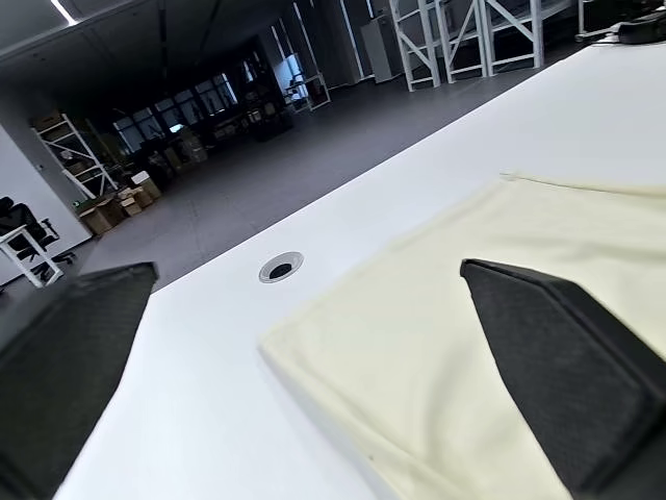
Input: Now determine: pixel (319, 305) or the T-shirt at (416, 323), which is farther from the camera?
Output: It's pixel (319, 305).
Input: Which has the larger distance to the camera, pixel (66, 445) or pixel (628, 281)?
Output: The farther one is pixel (628, 281).
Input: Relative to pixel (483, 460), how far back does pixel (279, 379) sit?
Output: Just about 4.3 inches.
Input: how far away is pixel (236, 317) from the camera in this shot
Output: Around 15.3 inches.
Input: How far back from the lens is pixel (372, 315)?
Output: Approximately 11.6 inches.
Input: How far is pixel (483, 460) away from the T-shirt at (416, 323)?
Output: They're about 4.5 inches apart.
